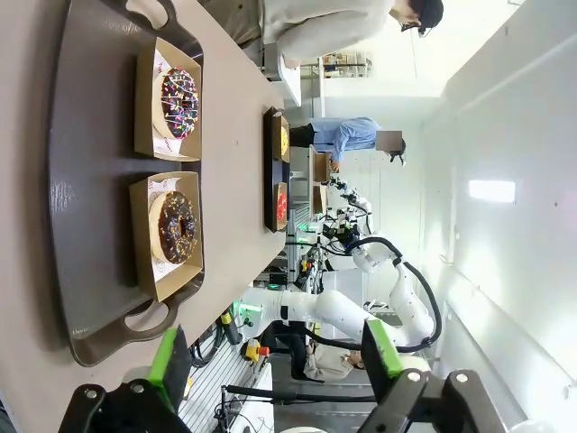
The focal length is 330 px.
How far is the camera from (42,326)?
0.707 ft

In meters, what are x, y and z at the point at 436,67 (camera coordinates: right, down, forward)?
(2.142, -2.213, 4.006)

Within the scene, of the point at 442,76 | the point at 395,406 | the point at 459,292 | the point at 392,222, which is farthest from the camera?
the point at 392,222

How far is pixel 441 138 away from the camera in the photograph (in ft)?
14.012

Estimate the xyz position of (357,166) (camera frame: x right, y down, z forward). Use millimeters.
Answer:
(1058, -829, 4860)

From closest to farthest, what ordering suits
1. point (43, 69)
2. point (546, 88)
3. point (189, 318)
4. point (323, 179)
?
point (43, 69) → point (189, 318) → point (546, 88) → point (323, 179)

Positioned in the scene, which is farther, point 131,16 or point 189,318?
point 189,318

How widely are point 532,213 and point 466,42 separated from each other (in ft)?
9.866

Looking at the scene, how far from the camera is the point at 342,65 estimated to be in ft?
14.190

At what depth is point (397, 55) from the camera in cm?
416.3

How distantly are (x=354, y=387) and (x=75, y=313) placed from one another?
459.2 centimetres

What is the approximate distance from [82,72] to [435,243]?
5001 mm

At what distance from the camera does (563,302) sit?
1.572 meters

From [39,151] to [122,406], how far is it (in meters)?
0.238

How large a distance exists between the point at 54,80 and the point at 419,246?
16.917ft

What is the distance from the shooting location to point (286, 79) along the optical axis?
1393 mm

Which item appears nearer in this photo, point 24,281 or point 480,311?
point 24,281

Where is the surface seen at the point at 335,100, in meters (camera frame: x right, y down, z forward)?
(0.665, -1.677, 4.316)

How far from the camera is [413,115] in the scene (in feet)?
14.838

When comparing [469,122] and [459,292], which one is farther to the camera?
[459,292]

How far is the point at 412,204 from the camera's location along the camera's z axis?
15.778 feet

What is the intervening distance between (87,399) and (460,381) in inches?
4.51

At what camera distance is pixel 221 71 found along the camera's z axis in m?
0.602
